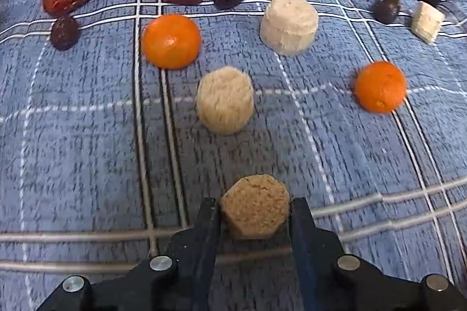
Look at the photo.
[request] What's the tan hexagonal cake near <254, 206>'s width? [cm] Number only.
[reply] 2.8
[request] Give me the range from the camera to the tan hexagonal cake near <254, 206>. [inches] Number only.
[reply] 4.5
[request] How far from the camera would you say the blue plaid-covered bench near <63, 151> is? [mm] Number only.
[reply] 130
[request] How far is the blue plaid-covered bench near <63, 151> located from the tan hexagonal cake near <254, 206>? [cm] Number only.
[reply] 10.2
